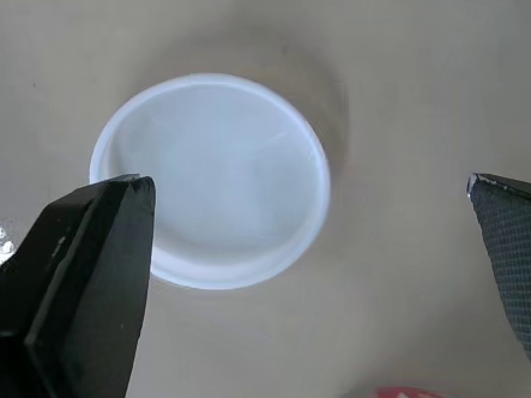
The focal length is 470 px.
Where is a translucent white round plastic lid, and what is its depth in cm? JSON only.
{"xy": [236, 164], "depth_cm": 14.4}
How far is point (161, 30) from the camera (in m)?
0.136
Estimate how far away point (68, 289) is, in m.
0.060
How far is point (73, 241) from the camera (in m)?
0.067
